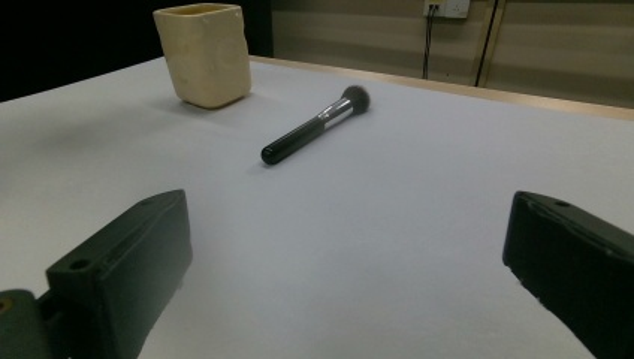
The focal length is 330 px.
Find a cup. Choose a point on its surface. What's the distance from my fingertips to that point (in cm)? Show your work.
Where the fingertips would meet: at (342, 198), depth ≈ 11.2 cm
Cup: at (199, 27), depth ≈ 34.7 cm
Forward = object depth − fingertip depth = 34.7 − 11.2 = 23.5 cm
Right of the fingertips ≈ -13.4 cm
Down from the fingertips ≈ -16.9 cm
Total distance = √(forward² + right² + down²) = √(23.5² + (-13.4)² + (-16.9)²) = 31.9 cm
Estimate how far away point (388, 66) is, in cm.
153.2
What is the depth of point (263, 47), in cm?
136.5
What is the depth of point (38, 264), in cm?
21.0
